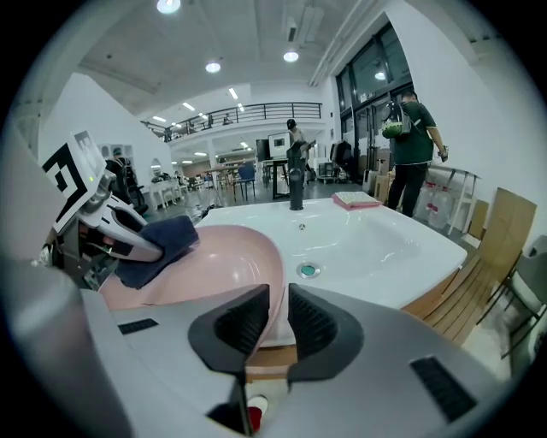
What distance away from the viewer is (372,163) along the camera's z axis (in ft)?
9.405

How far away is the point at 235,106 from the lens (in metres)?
3.811

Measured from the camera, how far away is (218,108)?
3.741 m

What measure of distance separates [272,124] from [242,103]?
144.6 centimetres

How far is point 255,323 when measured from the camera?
0.267 ft

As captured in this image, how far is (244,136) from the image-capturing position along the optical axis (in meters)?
4.261

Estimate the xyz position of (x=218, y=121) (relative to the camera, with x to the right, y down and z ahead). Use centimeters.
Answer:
(-224.9, -381.7, 395.2)

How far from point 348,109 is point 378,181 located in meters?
3.189

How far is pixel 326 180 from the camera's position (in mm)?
4000

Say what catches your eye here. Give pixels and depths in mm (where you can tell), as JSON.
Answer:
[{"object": "round drain", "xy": [307, 270]}, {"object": "black tap", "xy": [296, 185], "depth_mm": 365}]

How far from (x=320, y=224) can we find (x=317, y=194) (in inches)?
104.68

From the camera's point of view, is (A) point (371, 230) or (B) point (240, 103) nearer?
(A) point (371, 230)

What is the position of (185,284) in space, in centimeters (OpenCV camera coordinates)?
(-12.7, 8.7, 14.6)

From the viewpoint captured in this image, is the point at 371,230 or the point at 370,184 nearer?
the point at 371,230

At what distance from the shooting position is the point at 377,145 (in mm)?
2553

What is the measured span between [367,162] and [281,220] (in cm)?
406.3

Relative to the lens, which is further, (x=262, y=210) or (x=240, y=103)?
(x=240, y=103)

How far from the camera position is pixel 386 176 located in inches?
67.24
